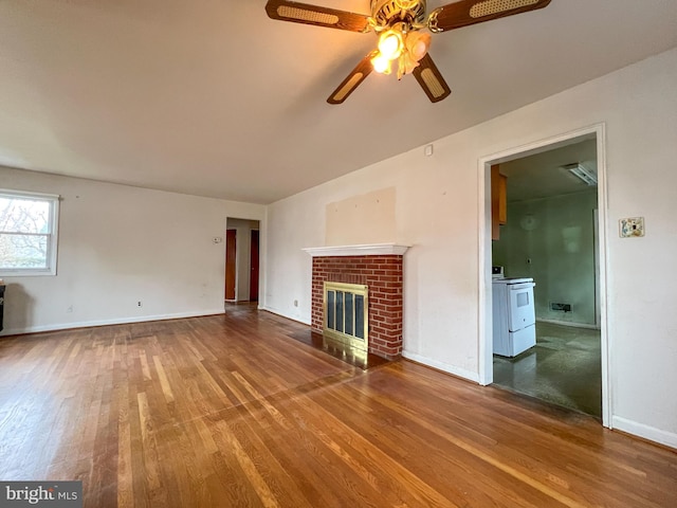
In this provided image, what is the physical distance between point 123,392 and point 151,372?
430mm

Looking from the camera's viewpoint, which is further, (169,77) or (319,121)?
(319,121)

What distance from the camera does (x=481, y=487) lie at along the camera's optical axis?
1371mm

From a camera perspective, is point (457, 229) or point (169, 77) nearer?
point (169, 77)

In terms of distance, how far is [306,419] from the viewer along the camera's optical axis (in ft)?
6.41

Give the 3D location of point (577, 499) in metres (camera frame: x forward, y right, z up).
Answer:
(1.30, 1.13, -1.16)

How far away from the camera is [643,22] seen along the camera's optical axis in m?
1.50

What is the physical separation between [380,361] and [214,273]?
419 cm

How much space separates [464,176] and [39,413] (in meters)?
4.01

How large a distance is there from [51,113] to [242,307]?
498 cm

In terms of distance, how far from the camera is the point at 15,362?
3004mm

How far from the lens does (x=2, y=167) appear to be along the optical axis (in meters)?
4.00

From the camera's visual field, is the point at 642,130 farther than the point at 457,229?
No

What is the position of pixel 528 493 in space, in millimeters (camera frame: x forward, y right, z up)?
(1330, 918, -1159)

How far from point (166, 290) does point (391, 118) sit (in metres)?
5.08

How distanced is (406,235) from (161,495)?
2.92 meters

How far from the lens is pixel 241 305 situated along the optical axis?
704 centimetres

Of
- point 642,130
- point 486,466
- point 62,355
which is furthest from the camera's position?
point 62,355

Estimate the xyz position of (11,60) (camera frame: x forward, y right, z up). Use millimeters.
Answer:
(1802, -2145, 1265)

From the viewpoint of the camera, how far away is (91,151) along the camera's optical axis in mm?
3369

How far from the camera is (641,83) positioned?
5.97ft

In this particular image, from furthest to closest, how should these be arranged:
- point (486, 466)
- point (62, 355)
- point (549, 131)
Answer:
point (62, 355) → point (549, 131) → point (486, 466)

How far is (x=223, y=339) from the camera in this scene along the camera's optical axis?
3.95 m
